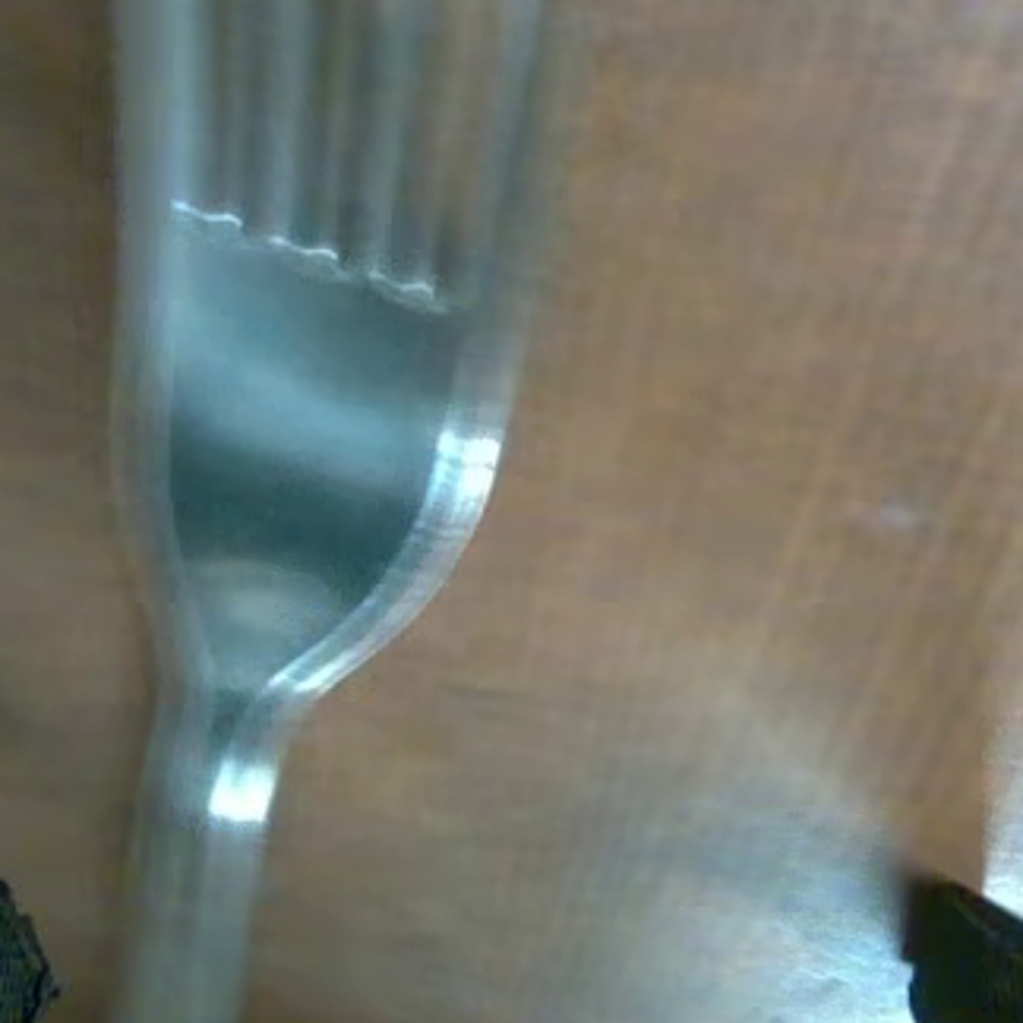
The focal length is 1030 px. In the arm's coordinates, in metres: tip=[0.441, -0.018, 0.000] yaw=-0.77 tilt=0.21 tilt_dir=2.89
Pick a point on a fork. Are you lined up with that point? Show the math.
Fork: pixel (333, 143)
Going straight down, the gripper lands at: (482, 866)
Offset right in the image ≈ -0.011 m
Offset up in the image ≈ 0.067 m
Image right, in the arm's axes = (cos(yaw), sin(yaw)) = (cos(-0.77), sin(-0.77)) = (0.718, -0.696)
Image up, in the arm's axes = (-sin(yaw), cos(yaw)) = (0.696, 0.718)
Move = offset right × image right + offset up × image up = -0.011 × (0.718, -0.696) + 0.067 × (0.696, 0.718) = (0.039, 0.056) m
Goal = tip + move = (0.441, -0.018) + (0.039, 0.056) = (0.480, 0.038) m
Distance to move = √(0.039² + 0.056²) = 0.068 m
Lined up (within 0.02 m)? 0.068 ≥ 0.02, so no
